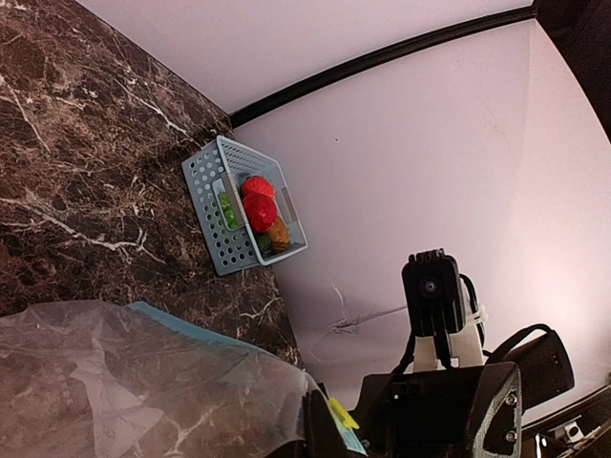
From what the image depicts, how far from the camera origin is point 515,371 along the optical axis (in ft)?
0.449

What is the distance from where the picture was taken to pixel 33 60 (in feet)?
0.806

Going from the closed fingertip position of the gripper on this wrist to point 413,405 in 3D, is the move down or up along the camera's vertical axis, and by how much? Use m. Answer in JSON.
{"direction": "down", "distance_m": 0.056}

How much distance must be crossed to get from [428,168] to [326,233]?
28.6 centimetres

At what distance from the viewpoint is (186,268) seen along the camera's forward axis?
425 millimetres

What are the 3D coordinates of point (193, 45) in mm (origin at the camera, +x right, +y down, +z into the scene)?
(-205, -366, 554)

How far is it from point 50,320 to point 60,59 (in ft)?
1.008

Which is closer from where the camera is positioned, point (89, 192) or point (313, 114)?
point (89, 192)

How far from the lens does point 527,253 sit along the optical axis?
2.037ft

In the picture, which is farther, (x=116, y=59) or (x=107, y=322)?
(x=116, y=59)

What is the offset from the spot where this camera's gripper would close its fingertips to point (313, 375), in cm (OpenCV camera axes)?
(3.7, 29.8, 65.1)

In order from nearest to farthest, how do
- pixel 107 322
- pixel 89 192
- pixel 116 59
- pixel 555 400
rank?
pixel 107 322 → pixel 89 192 → pixel 116 59 → pixel 555 400

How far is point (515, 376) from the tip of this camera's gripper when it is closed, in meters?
0.124

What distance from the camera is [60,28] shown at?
290 millimetres

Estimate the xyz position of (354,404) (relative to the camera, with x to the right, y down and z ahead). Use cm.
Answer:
(13.8, 41.7, 70.5)

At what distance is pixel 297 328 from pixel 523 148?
27.84 inches

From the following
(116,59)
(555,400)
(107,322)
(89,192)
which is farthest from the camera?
(555,400)

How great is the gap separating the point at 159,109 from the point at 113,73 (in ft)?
0.362

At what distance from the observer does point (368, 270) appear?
73.2cm

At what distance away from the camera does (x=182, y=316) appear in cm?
38.0

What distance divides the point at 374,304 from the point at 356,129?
0.423 meters

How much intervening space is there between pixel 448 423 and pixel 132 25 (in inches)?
26.43

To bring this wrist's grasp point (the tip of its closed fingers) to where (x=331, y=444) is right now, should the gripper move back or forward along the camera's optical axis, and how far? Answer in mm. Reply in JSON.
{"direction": "back", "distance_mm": 30}

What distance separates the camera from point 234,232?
0.472 metres

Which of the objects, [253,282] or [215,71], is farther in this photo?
[215,71]

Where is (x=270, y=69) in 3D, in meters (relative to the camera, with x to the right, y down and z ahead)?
(-0.064, -0.385, 0.717)

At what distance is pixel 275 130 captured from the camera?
0.840 m
